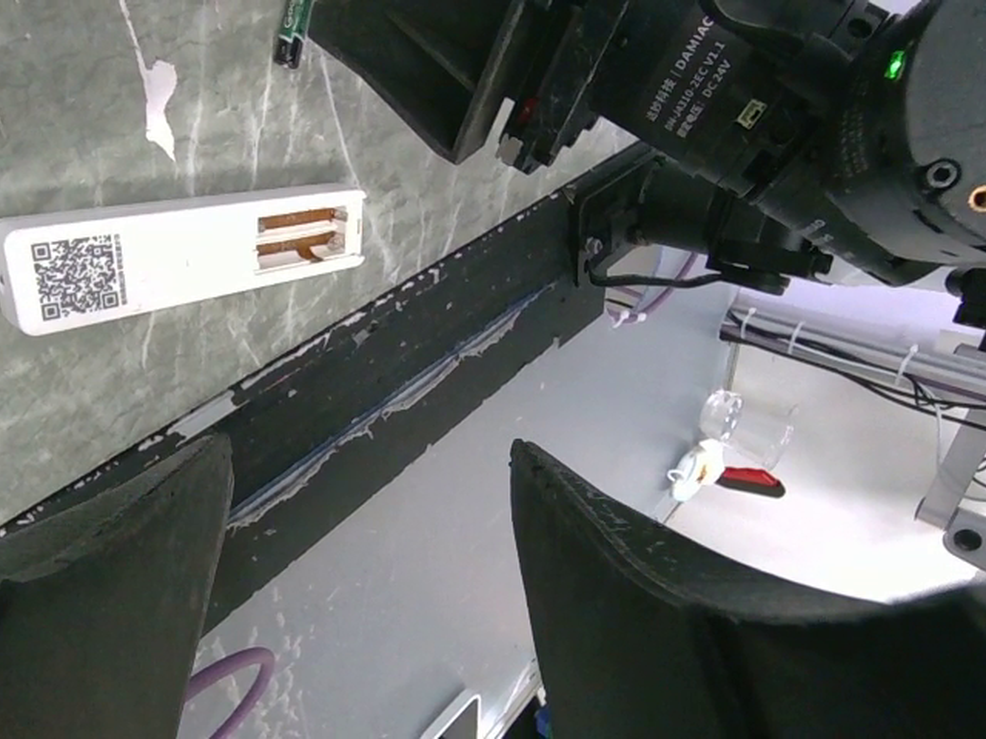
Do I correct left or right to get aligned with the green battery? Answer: Left
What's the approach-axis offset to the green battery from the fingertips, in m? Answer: 0.182 m
